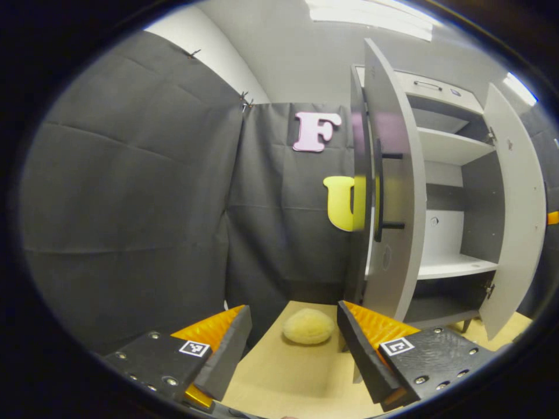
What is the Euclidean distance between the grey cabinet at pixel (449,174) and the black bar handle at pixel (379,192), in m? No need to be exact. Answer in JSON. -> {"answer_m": 0.72}
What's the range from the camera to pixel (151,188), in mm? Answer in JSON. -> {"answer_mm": 571}
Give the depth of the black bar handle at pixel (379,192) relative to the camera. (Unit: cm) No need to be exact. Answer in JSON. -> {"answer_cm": 21}
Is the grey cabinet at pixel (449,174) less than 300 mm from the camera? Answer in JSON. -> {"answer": false}
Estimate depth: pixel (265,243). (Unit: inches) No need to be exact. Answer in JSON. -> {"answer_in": 37}
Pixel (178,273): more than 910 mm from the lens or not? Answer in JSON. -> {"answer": false}
